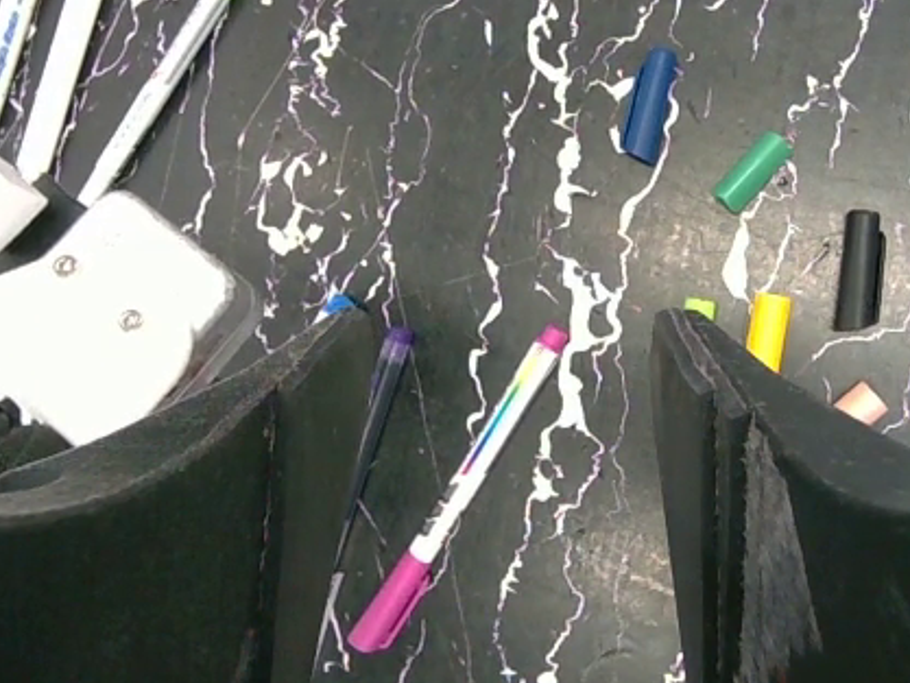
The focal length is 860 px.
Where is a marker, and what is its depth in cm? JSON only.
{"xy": [406, 583], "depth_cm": 31.6}
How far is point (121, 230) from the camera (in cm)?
18.7
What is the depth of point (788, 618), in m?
0.071
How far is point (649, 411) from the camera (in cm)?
31.1
